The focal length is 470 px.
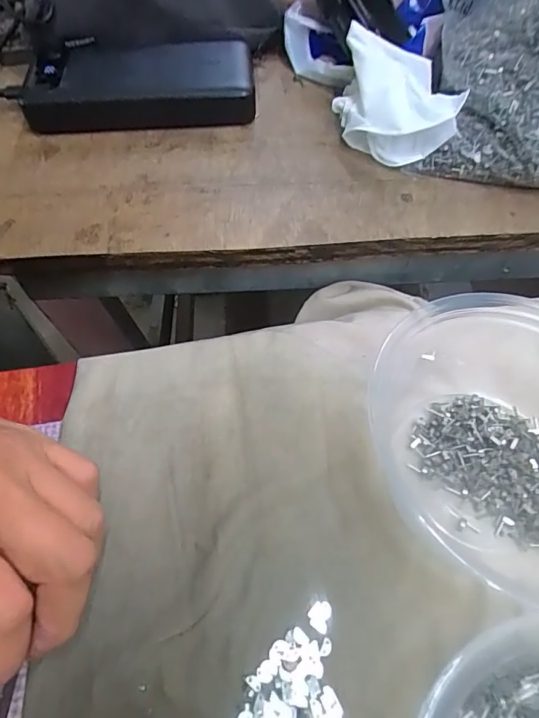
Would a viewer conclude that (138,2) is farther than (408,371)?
Yes

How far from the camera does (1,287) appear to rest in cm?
28.4

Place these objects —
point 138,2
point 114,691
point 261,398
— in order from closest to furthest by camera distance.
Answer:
point 114,691, point 261,398, point 138,2

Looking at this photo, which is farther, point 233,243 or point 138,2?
point 138,2

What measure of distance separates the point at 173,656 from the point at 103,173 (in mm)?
276

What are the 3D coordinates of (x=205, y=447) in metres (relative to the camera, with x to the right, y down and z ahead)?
(-0.031, 0.044, 0.231)

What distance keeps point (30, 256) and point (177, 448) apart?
0.14 m

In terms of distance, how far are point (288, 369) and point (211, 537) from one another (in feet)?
0.31

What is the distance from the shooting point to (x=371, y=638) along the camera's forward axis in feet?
0.62

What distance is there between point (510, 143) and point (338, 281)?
127 millimetres

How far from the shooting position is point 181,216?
10.97 inches

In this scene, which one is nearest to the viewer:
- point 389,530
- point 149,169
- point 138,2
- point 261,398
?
point 389,530

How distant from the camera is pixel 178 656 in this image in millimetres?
184

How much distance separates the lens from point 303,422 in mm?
236

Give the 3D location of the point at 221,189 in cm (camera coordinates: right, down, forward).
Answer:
(-3.0, -10.6, 29.5)

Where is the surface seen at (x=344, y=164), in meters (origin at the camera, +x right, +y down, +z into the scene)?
(0.048, -0.126, 0.305)

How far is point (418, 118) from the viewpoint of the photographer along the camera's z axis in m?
0.28

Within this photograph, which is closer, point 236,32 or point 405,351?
point 405,351

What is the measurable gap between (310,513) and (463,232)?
0.18m

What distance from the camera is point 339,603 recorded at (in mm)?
194

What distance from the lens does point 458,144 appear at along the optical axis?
284mm

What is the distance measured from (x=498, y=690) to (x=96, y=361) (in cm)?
23.5

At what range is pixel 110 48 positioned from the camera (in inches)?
13.12
